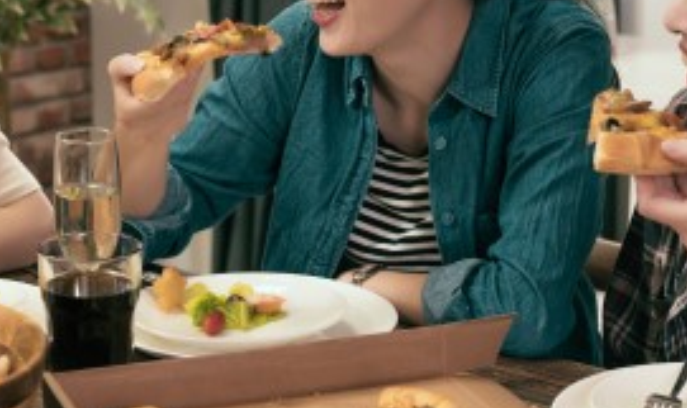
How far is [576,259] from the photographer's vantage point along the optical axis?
233cm

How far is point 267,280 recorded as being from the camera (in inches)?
88.9

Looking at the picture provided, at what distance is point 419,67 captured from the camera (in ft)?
8.44

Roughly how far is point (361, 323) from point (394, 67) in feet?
1.87

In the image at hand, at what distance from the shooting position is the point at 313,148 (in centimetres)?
263

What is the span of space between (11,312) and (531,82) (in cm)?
94

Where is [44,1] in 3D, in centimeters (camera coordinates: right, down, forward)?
(-76, -52, 468)

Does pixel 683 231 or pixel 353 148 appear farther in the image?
pixel 353 148

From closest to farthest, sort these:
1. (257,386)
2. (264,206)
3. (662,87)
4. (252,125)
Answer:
(257,386), (252,125), (662,87), (264,206)

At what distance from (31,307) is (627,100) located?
732 mm

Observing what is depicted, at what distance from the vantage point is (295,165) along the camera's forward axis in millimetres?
2642

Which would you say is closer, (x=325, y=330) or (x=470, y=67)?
(x=325, y=330)

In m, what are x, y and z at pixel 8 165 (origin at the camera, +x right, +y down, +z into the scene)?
(-0.47, -0.05, 2.56)

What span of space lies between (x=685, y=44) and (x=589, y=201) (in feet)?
1.03

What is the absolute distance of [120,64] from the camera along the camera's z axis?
2.43 meters

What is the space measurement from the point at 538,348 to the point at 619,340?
20cm

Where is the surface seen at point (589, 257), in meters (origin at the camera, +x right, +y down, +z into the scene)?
(0.33, 0.07, 2.48)

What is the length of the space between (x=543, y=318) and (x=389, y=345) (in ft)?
1.28

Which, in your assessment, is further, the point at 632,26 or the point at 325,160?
the point at 632,26

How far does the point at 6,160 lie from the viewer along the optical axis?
257 centimetres

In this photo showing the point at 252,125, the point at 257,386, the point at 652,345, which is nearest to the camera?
the point at 257,386

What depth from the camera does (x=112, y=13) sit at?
211 inches

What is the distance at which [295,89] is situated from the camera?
266 centimetres
